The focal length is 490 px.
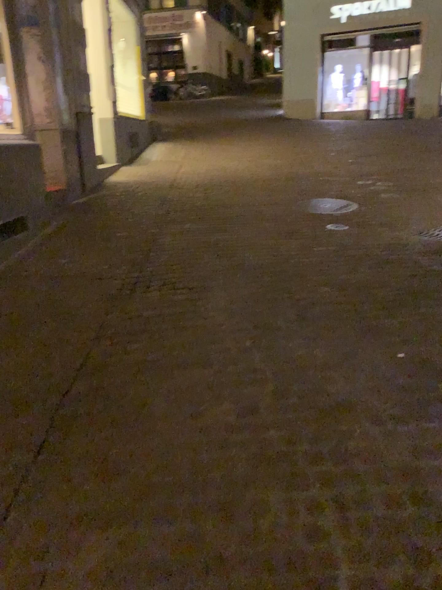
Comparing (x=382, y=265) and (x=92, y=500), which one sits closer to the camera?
(x=92, y=500)

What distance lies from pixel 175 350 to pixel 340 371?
2.91ft

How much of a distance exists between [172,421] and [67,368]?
0.76m

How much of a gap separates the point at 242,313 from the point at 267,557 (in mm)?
1716

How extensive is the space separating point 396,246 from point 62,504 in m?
3.38

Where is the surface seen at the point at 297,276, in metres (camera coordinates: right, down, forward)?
(0.57, -0.09, 3.58)

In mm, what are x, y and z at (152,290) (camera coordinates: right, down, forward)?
(-484, 13, 3453)

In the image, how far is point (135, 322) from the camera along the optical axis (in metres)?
3.00

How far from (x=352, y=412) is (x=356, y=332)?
76 cm

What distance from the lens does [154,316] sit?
308 centimetres

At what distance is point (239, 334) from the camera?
2.80 m

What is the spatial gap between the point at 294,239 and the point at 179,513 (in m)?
3.13

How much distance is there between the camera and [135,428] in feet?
6.74

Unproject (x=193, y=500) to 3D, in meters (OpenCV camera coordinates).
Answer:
(-0.09, 0.73, 1.68)

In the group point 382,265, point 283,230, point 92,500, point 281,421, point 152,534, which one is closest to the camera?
point 152,534

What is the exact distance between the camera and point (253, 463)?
1.84 meters

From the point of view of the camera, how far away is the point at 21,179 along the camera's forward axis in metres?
4.52

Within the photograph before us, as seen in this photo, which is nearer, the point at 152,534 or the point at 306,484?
the point at 152,534

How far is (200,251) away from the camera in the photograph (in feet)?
13.8

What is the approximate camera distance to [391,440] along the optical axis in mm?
1956

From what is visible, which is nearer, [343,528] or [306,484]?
[343,528]

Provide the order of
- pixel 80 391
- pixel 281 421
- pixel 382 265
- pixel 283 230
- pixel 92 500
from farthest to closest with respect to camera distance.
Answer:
pixel 283 230, pixel 382 265, pixel 80 391, pixel 281 421, pixel 92 500

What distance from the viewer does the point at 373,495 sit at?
1.69 meters
